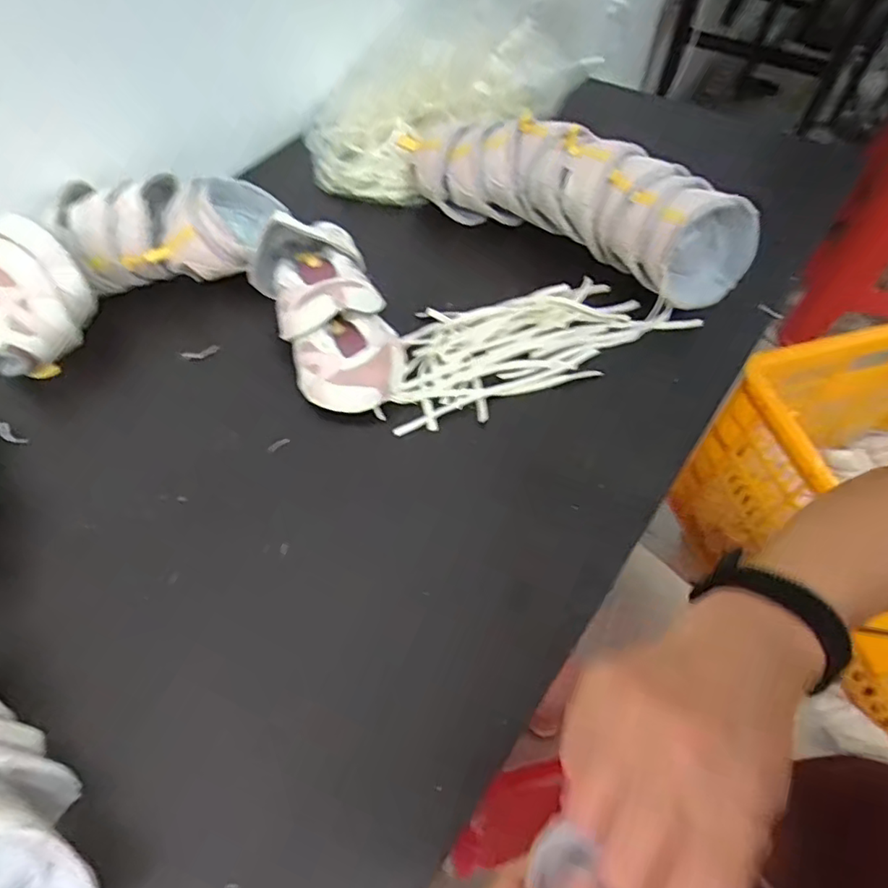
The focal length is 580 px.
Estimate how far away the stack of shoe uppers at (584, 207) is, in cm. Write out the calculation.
Edge pixels: (403, 136), (745, 273)
Actual size ≈ 36.3 cm
Apparent size = √((745 − 403)² + (273 − 136)²) = 368 px
Distance = focal length × actual size ÷ apparent size = 580 × 36.3 ÷ 368 = 57.2 cm
